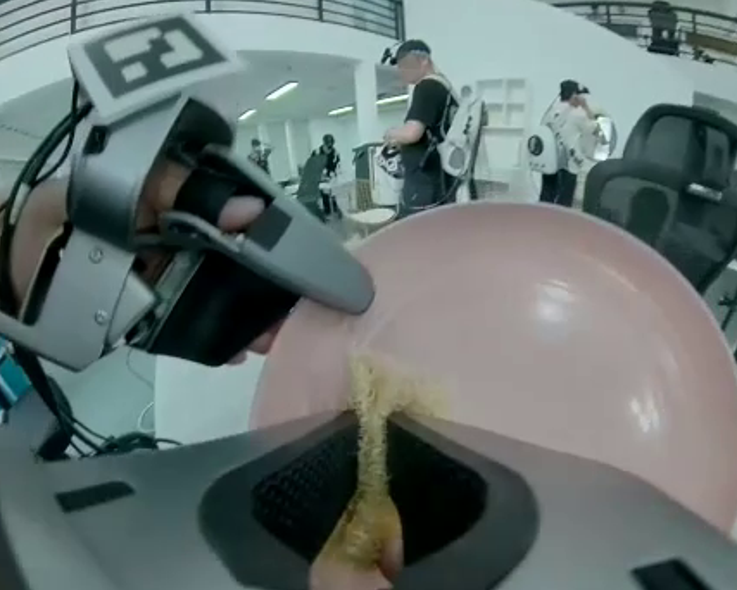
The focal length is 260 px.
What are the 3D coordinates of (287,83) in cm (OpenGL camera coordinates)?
(-135.7, 346.1, -343.0)

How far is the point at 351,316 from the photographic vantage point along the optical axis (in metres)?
0.145

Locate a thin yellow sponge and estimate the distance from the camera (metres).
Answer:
(375, 444), 0.104 metres

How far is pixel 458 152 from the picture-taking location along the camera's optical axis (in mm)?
1200

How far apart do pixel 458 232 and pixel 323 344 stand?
101 mm

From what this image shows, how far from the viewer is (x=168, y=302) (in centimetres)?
10.5

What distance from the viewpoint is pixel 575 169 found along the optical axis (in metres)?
1.776

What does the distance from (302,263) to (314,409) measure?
0.254 ft

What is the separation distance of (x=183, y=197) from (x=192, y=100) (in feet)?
0.125

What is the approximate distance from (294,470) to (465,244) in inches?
5.58

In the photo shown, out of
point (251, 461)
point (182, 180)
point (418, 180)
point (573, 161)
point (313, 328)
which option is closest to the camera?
point (251, 461)

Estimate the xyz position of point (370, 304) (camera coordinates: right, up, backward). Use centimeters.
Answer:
(0.1, -0.5, -14.5)

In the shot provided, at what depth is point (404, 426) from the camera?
0.305 feet

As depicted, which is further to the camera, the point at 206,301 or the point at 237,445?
the point at 206,301

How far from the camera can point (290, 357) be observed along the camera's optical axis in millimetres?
129

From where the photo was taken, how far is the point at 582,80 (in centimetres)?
177.3

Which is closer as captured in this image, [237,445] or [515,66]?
[237,445]

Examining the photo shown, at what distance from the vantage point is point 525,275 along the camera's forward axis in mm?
144
